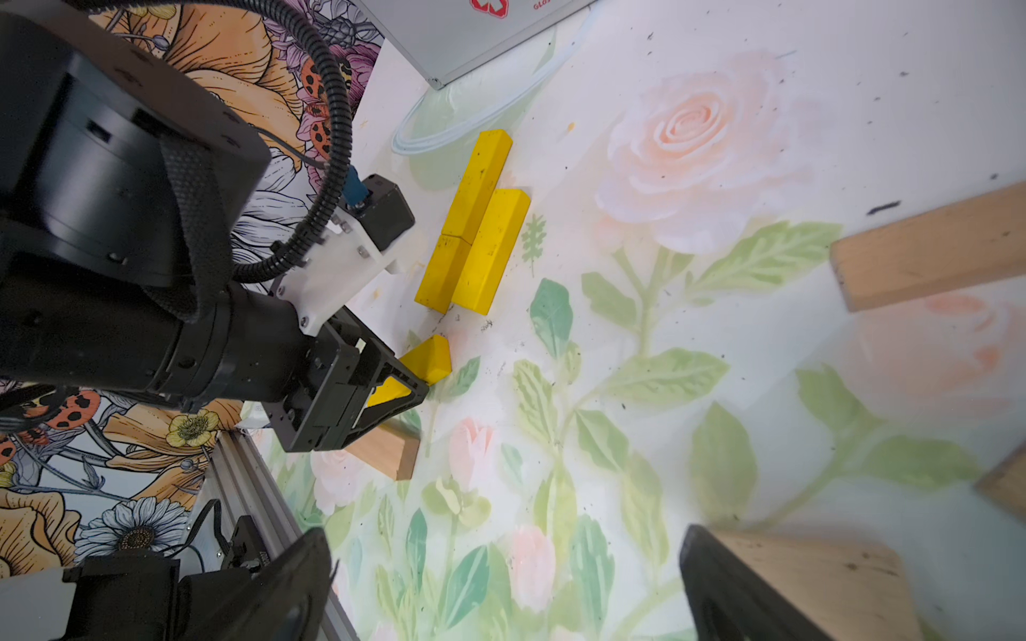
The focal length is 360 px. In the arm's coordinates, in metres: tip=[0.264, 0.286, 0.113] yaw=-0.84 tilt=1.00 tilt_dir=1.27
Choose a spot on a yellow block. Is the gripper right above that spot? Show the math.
Yellow block: at (430, 358)
Where the gripper would land: (644, 509)
Offset right in the image ≈ -0.149 m
Offset up in the image ≈ 0.093 m
Image right, in the arm's axes = (cos(yaw), sin(yaw)) = (cos(-0.84), sin(-0.84)) = (0.667, -0.745)
Image up, in the arm's axes = (-sin(yaw), cos(yaw)) = (0.745, 0.667)
Move = offset right · image right + offset up · image up = -0.149 · (0.667, -0.745) + 0.093 · (0.745, 0.667) = (-0.030, 0.173) m
Target = tip + move = (0.264, 0.286) + (-0.030, 0.173) = (0.234, 0.459) m
Distance to move = √((-0.030)² + 0.173²) = 0.176 m
Lined up (within 0.02 m)? 0.176 ≥ 0.02, so no
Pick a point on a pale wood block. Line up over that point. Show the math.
Pale wood block: at (389, 449)
Where the gripper would land: (644, 509)
Offset right in the image ≈ -0.189 m
Offset up in the image ≈ 0.031 m
Image right, in the arm's axes = (cos(yaw), sin(yaw)) = (cos(-0.84), sin(-0.84)) = (0.667, -0.745)
Image up, in the arm's axes = (-sin(yaw), cos(yaw)) = (0.745, 0.667)
Move = offset right · image right + offset up · image up = -0.189 · (0.667, -0.745) + 0.031 · (0.745, 0.667) = (-0.103, 0.161) m
Target = tip + move = (0.264, 0.286) + (-0.103, 0.161) = (0.161, 0.447) m
Distance to move = √((-0.103)² + 0.161²) = 0.191 m
Lined up to begin with (within 0.02 m)? 0.191 ≥ 0.02, so no
